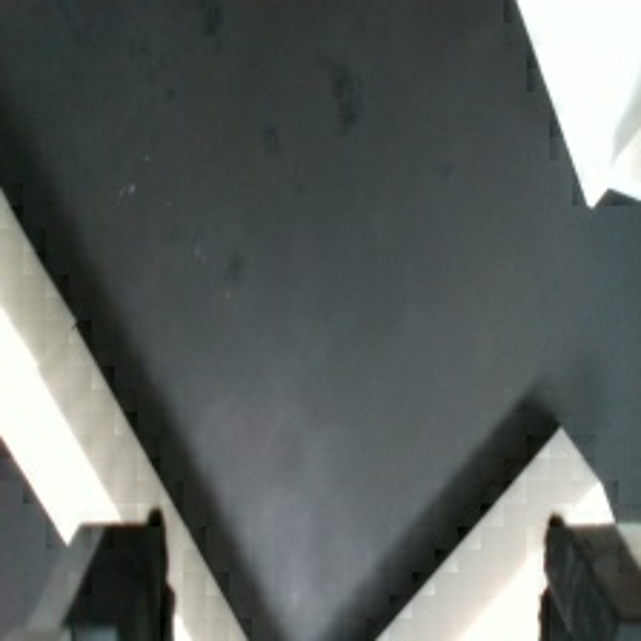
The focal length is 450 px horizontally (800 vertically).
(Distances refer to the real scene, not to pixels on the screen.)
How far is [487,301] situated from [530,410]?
0.037 metres

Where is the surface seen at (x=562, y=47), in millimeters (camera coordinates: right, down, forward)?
(92, -58, 175)

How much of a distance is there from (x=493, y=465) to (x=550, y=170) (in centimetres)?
7.7

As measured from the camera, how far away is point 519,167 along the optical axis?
18.8 centimetres

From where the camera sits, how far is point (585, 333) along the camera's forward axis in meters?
0.201

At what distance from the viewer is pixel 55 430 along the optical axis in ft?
0.539

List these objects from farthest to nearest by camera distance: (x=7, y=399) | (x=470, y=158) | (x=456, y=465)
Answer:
(x=456, y=465) → (x=470, y=158) → (x=7, y=399)

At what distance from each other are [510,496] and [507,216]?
0.238 feet

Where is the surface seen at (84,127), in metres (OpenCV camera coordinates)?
(-0.094, -0.041, 0.177)

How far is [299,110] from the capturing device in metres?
0.180

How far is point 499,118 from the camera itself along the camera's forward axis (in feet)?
0.603

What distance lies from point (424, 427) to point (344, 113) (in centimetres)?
8.7

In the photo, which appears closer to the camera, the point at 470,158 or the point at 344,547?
the point at 470,158

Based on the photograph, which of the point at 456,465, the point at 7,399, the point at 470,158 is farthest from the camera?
the point at 456,465

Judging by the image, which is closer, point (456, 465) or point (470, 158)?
point (470, 158)

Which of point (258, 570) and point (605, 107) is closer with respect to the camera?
point (605, 107)

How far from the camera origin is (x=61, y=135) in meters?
0.177

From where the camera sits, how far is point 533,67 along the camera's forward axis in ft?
0.595

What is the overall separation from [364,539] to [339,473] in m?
0.023

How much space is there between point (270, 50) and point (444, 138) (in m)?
0.073

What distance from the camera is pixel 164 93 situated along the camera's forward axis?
0.176m

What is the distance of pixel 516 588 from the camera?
0.187 m

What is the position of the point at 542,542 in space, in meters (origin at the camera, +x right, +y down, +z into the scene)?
(0.089, 0.052, 0.185)
